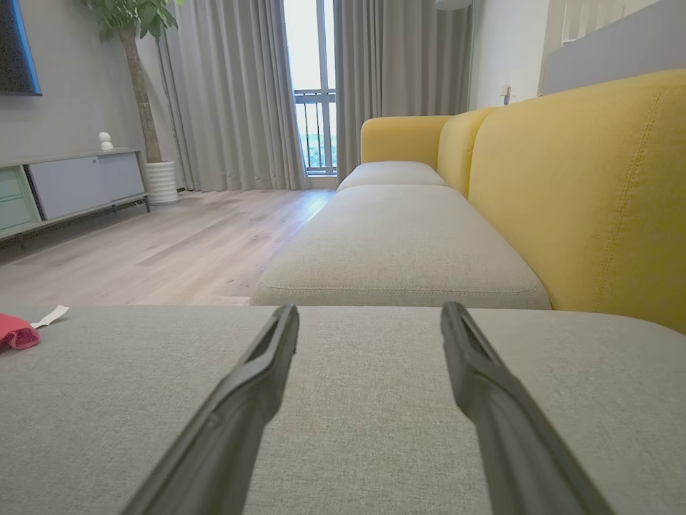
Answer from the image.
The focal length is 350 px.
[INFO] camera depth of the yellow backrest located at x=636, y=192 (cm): 47
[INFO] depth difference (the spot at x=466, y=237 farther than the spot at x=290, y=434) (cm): 55
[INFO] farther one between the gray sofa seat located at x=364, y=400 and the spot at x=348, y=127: spot at x=348, y=127
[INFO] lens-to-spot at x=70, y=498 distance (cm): 22
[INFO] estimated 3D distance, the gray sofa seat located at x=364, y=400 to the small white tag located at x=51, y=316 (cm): 45
